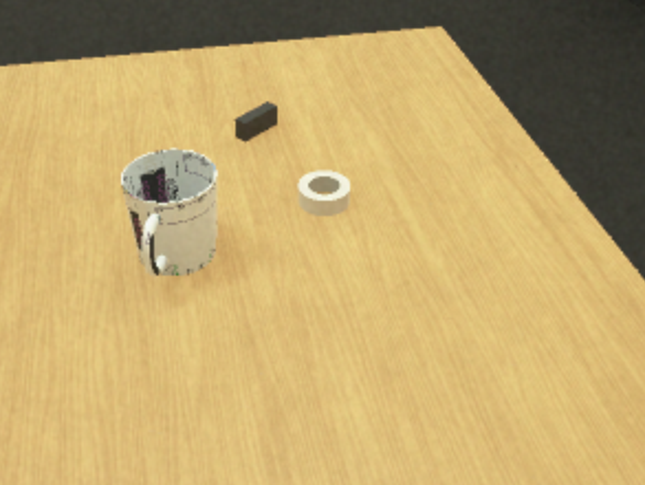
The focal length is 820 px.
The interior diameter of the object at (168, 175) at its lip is 8 cm.
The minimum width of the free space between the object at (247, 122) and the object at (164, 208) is 16 cm.
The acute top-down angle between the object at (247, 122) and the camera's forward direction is 40°.
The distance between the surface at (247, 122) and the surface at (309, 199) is 15 cm.
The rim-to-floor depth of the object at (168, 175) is 8 cm.
